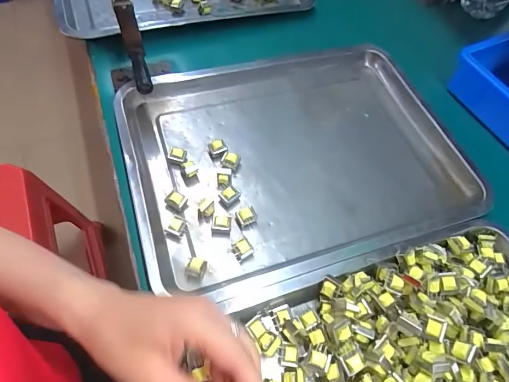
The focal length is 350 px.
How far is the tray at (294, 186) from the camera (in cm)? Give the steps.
Opposite edges: (142, 252), (486, 183)
Actual size ≈ 43.1 cm
Size in the image = √((486 - 142)² + (252 - 183)²) = 351 px
Depth = focal length × actual size / size in the image = 350 × 43.1 / 351 = 43.0 cm
